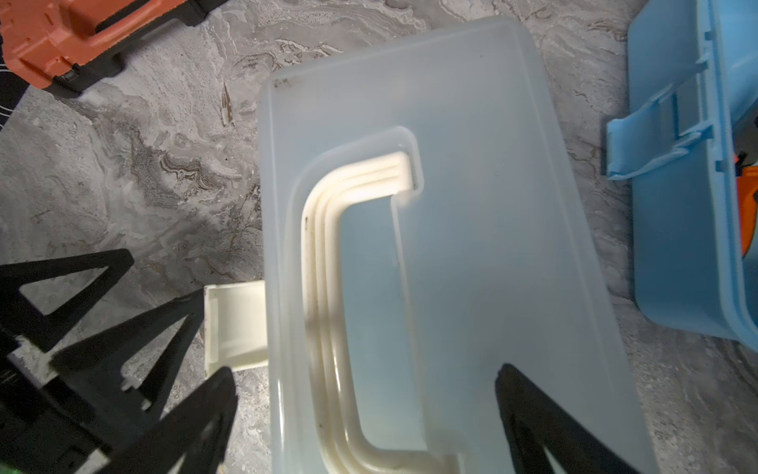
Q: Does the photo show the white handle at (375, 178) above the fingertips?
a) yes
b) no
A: a)
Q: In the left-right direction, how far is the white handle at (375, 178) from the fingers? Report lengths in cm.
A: 0.2 cm right
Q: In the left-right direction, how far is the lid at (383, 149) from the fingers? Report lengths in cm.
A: 0.5 cm right
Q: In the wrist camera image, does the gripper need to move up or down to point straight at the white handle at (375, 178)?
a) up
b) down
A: a)
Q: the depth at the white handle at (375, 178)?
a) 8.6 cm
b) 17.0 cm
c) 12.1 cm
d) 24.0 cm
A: c)
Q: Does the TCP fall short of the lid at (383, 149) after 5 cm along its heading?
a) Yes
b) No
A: a)
